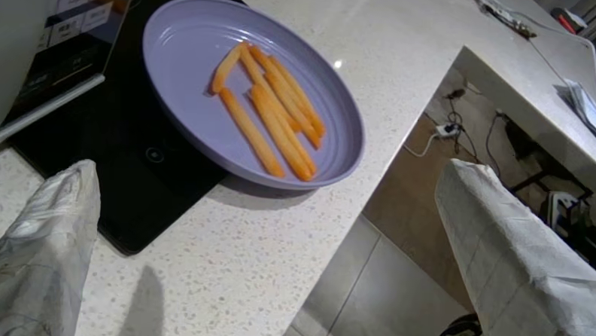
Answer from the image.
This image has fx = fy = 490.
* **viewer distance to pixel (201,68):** 39 cm
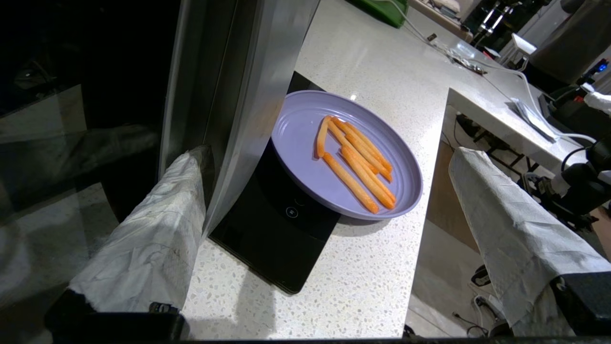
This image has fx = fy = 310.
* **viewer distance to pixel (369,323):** 26 cm
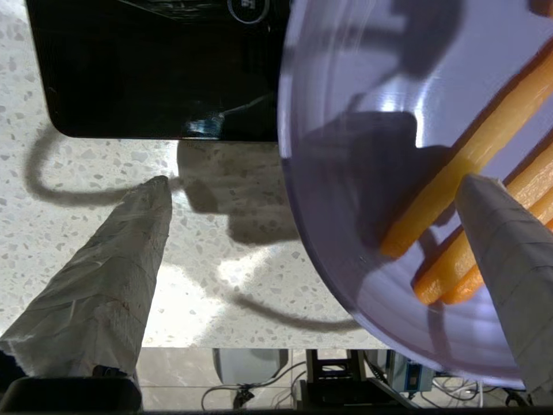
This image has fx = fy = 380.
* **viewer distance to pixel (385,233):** 13 cm
